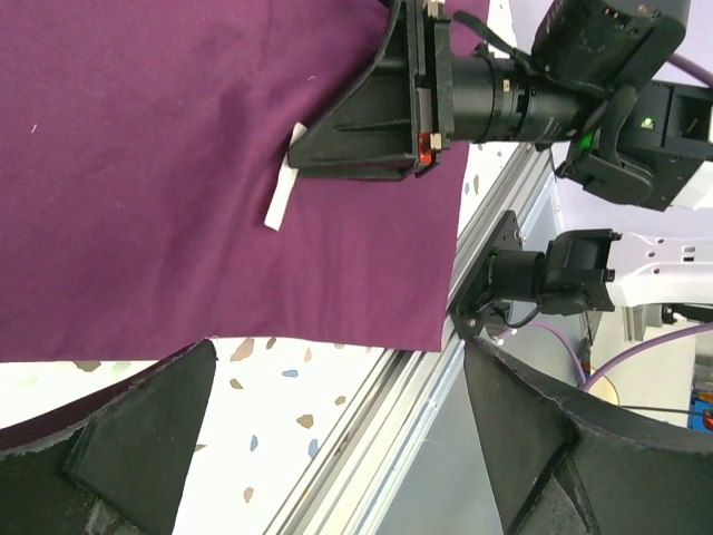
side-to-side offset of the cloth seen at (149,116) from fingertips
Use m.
Centering the tool tip on the cloth calls for a sideways translation of 0.103 m to the left.
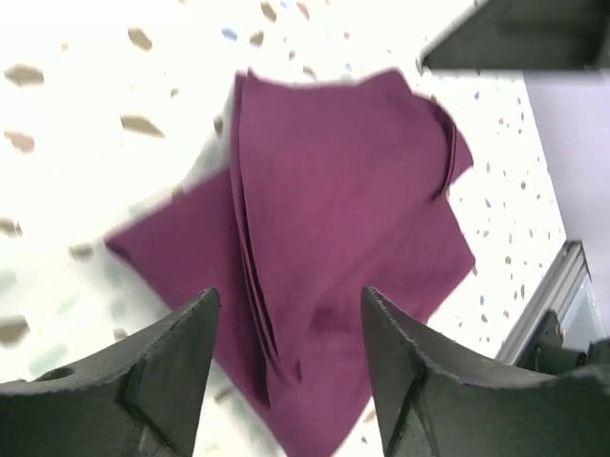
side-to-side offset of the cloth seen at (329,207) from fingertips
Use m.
Centering the tool tip on the cloth calls for a sideways translation of 0.022 m to the right.
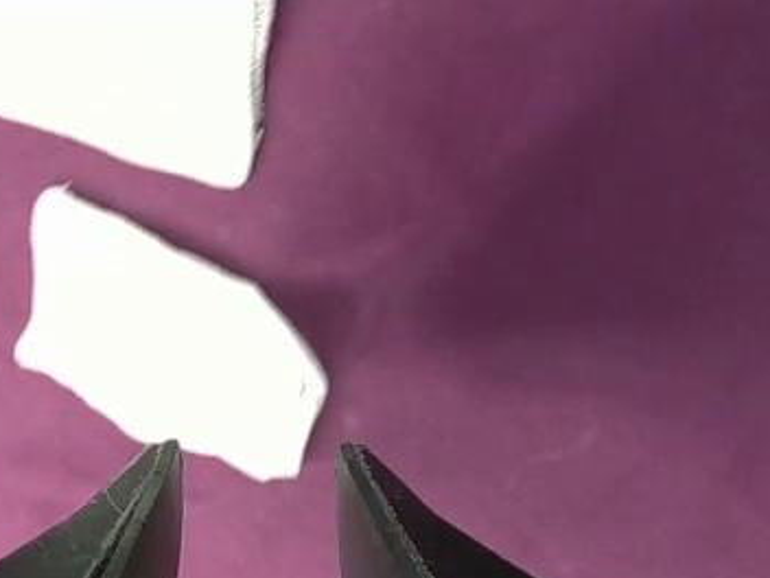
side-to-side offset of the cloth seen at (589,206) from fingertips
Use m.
Centering the tool tip on the cloth seen at (589,206) calls for a sideways translation of 0.050 m to the right.
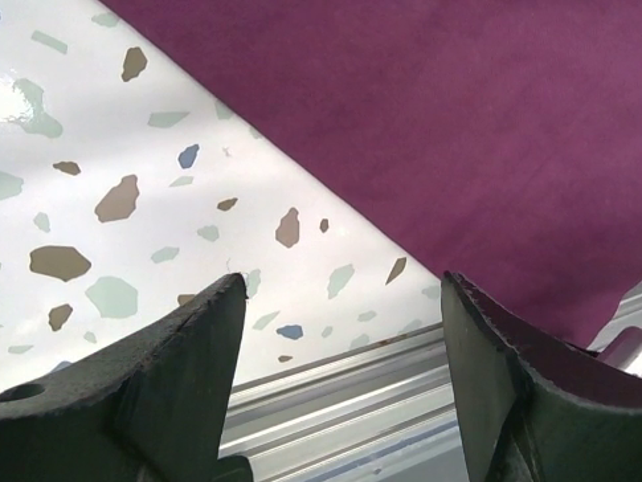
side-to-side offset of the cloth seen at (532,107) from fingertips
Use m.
Centering the tool tip on the cloth calls for a sideways translation of 0.095 m to the right.
